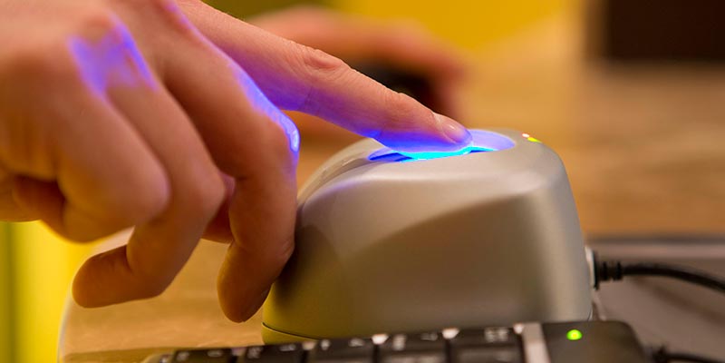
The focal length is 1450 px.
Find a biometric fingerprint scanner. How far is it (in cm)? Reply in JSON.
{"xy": [475, 146], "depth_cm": 37.5}
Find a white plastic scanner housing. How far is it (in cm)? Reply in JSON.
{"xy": [431, 245], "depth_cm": 34.1}
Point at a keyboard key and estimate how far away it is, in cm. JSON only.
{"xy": [487, 337], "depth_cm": 32.3}
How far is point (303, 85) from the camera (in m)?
0.36
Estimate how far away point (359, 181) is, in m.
0.35
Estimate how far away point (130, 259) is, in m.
0.34
